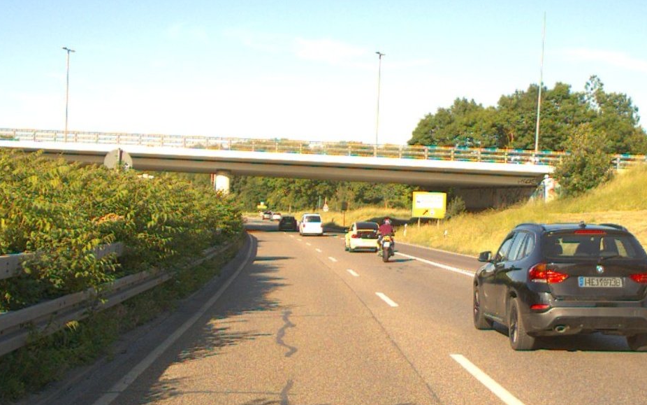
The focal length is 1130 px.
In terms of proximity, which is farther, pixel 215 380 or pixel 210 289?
pixel 210 289

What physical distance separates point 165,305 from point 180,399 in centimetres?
894

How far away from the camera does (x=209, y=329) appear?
1625 centimetres

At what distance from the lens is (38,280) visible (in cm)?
1012

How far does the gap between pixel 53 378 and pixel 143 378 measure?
1606 millimetres

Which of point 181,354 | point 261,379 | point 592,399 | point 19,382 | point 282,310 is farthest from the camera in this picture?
point 282,310

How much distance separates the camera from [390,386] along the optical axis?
415 inches

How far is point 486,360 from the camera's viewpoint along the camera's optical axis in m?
12.8

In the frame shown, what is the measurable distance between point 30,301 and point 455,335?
6.97 m

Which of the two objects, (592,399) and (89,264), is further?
(89,264)

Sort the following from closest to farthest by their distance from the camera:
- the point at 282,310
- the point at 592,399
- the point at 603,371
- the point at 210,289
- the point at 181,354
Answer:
1. the point at 592,399
2. the point at 603,371
3. the point at 181,354
4. the point at 282,310
5. the point at 210,289

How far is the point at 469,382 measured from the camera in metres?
11.0

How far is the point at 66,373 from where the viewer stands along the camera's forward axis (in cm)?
1057

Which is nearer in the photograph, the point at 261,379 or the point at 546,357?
the point at 261,379

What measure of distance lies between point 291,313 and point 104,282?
535cm

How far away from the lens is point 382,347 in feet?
45.7

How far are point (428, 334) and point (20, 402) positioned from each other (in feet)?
25.5

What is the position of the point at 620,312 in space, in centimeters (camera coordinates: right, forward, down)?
(330, 1249, 116)

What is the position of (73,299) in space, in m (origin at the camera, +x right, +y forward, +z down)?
(-2.53, 11.38, 0.94)

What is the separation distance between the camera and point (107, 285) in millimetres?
12094

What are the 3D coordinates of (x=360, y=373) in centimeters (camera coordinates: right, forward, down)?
(38, 1154, 167)

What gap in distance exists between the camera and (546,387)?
34.9 ft

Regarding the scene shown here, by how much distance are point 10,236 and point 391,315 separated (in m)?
8.91
